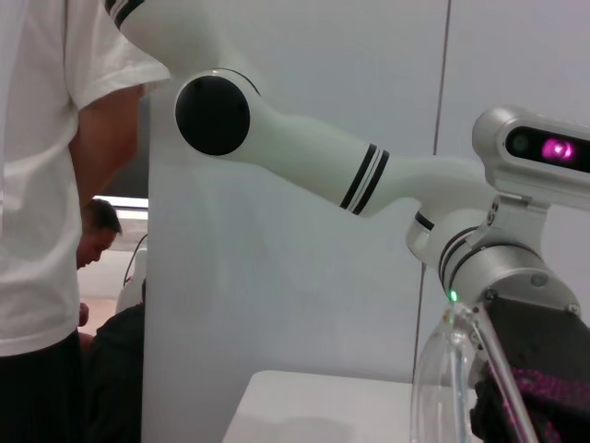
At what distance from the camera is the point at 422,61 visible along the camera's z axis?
705 millimetres

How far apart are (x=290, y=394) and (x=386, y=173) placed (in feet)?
1.17

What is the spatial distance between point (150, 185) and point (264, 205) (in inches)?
5.92

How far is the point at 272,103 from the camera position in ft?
2.35

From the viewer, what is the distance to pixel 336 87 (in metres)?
0.71

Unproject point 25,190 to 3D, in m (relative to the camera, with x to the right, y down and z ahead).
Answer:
(-0.287, -0.034, 0.588)

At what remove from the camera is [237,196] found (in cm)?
73.1

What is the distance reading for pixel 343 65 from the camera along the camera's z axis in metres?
0.71

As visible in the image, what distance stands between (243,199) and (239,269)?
9.4 centimetres

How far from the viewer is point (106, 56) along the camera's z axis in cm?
59.3

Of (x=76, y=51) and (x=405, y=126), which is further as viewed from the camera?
(x=405, y=126)

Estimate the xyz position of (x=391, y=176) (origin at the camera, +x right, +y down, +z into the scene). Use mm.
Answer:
(69, -35, 426)

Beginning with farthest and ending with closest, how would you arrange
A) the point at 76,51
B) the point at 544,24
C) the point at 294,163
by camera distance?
1. the point at 544,24
2. the point at 76,51
3. the point at 294,163

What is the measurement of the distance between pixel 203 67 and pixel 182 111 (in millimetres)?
54

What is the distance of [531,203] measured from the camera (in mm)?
354

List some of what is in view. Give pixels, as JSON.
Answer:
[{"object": "clear lens", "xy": [451, 389]}]

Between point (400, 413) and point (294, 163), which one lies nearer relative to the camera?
point (294, 163)

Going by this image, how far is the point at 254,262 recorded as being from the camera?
0.74 metres
